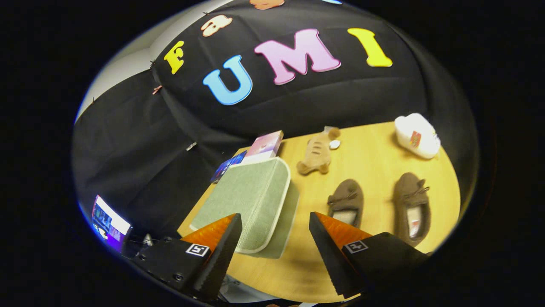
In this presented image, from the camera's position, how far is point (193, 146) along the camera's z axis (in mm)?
1083

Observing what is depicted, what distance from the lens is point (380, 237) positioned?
6.3 cm

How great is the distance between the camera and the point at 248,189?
326 mm

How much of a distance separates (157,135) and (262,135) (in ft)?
2.887

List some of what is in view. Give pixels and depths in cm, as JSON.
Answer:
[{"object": "storage box", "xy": [250, 201], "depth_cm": 28.9}, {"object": "bench", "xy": [370, 157], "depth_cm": 41.7}]

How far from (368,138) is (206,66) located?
1.018 meters

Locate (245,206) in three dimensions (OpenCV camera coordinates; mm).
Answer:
(-68, 118, 284)

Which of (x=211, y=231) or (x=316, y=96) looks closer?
(x=211, y=231)

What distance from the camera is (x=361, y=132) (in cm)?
56.0

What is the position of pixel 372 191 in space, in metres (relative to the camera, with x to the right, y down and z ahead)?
(0.269, 0.105, 0.316)

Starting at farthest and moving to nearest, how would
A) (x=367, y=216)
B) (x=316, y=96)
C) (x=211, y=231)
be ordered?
(x=316, y=96) > (x=367, y=216) > (x=211, y=231)

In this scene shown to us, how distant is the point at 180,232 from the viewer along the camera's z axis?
20.18 inches

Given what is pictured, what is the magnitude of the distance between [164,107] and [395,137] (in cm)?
160.0

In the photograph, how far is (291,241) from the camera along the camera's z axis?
0.313 meters

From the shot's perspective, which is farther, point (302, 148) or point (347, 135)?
point (302, 148)

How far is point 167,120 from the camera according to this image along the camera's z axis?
88.5 centimetres

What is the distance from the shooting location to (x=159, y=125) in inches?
32.65

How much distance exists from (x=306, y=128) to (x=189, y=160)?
0.987m
